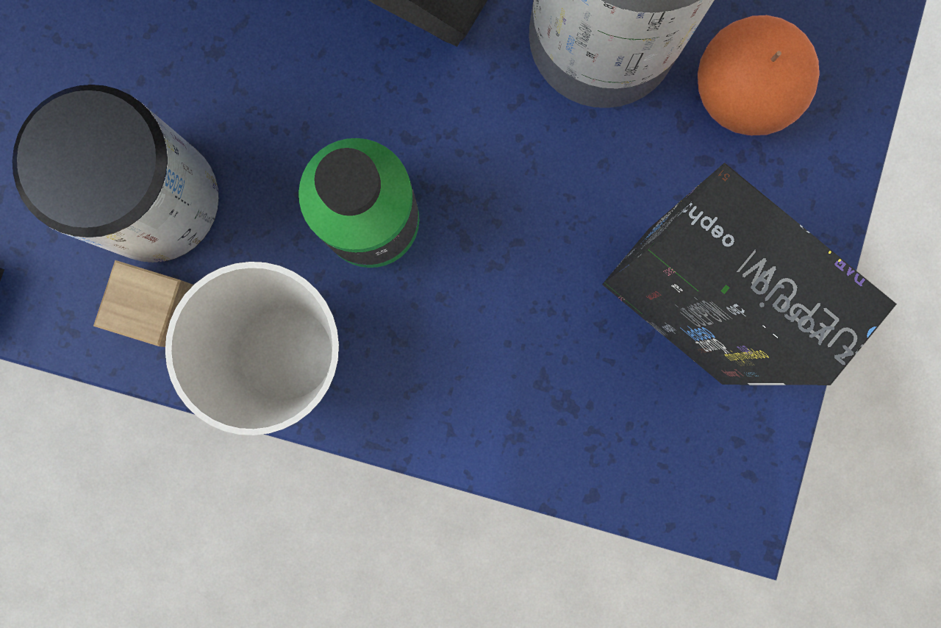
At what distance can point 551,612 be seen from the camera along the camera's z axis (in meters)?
1.336

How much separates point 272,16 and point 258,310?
17.5cm

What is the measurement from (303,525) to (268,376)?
79.8cm

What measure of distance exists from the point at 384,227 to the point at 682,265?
0.519 ft

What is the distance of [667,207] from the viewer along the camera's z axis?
0.599 meters

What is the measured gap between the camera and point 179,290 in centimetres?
56.2

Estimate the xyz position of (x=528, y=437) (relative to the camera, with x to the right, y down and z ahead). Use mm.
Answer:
(33, 71, 590)

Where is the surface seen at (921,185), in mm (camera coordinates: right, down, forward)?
(600, -171, 1374)

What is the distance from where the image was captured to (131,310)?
558 mm

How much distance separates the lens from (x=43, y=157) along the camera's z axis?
19.28 inches

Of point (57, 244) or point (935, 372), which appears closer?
point (57, 244)

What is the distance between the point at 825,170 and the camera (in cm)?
60.1

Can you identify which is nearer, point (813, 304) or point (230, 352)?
point (813, 304)

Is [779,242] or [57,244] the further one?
[57,244]

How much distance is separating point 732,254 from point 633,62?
146mm

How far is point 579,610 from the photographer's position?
1336 millimetres

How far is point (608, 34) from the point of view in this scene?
0.483 meters
